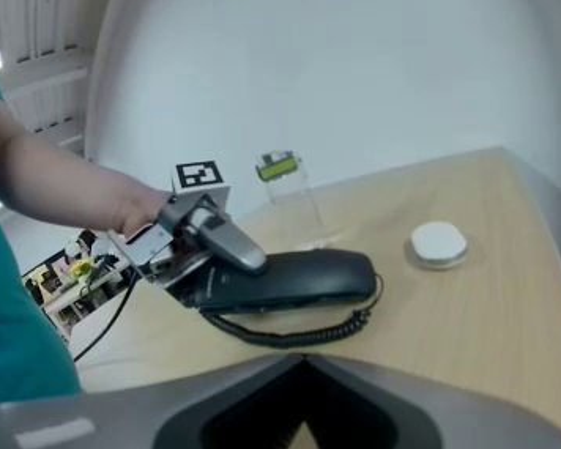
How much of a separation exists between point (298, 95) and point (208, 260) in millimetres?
799

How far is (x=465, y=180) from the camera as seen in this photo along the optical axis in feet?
1.255

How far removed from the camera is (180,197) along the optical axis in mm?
261

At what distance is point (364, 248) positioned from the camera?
317mm

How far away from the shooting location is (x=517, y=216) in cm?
21.7

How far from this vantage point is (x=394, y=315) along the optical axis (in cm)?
18.2

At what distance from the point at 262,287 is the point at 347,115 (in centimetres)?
73.5

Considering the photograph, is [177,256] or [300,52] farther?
[300,52]

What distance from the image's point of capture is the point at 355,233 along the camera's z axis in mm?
373

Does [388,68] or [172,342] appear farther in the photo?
[388,68]

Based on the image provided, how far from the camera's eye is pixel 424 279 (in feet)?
0.668

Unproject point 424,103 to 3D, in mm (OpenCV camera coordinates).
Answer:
(410, -362, 587)

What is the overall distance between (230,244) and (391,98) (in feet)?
2.290

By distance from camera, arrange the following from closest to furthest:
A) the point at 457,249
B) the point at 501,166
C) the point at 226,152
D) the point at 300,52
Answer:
the point at 457,249, the point at 501,166, the point at 300,52, the point at 226,152

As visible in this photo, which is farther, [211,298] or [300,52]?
[300,52]

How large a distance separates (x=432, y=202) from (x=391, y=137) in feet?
1.416

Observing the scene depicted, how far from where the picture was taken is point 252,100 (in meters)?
0.973

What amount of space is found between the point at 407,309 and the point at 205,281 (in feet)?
0.661

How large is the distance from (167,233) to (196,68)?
117.9cm

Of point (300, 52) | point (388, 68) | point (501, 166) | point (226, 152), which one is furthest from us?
point (226, 152)

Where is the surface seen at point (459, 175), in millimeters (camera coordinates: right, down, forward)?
(367, -108, 414)

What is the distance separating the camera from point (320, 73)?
74.8cm

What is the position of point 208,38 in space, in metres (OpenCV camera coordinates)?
(-0.346, -0.870, 0.962)
